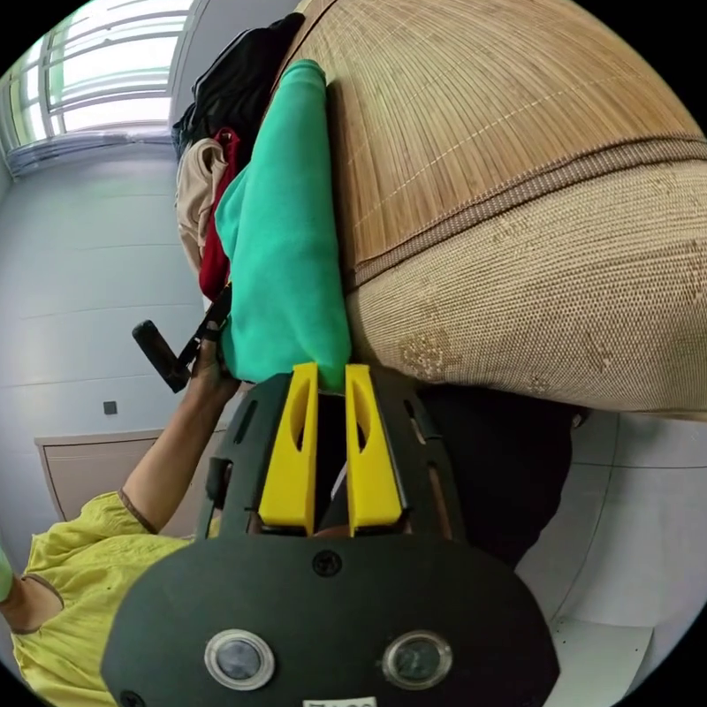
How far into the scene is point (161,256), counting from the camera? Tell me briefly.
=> Close to 184.2 centimeters.
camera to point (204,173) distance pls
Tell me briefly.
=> 61.4 centimeters from the camera.
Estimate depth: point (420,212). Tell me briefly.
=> It's roughly 13.3 centimeters from the lens.
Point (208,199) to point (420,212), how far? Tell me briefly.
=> approx 93.9 centimeters
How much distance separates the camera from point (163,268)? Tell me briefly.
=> About 185.2 centimeters from the camera.
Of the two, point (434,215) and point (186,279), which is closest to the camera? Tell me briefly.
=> Point (434,215), by the look of it.
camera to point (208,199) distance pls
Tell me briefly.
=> It's roughly 70.5 centimeters from the lens.
